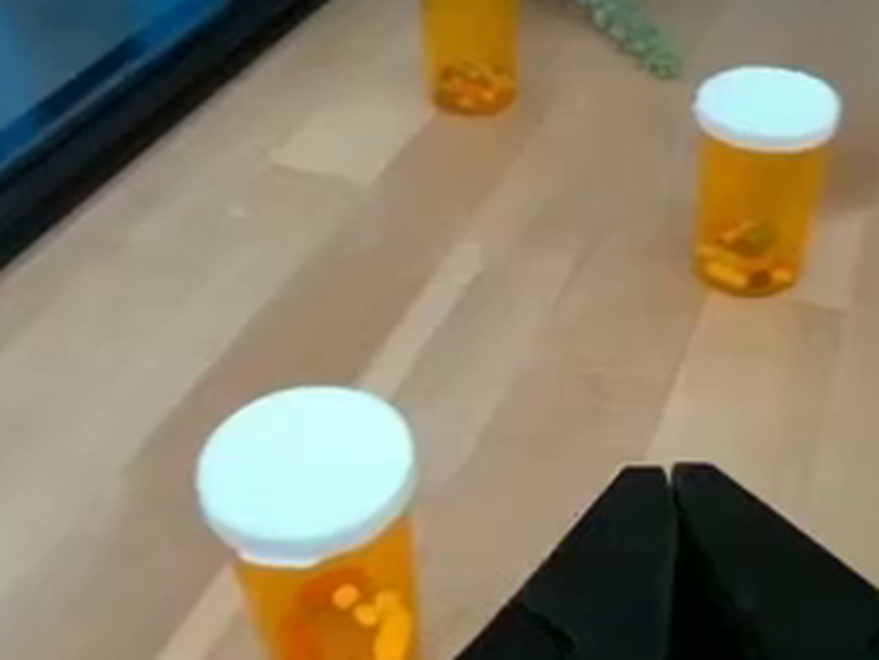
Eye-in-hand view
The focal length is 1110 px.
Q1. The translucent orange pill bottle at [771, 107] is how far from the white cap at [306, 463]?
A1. 20.0cm

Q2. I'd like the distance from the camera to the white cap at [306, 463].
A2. 24.2cm

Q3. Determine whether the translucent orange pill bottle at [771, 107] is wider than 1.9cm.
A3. Yes

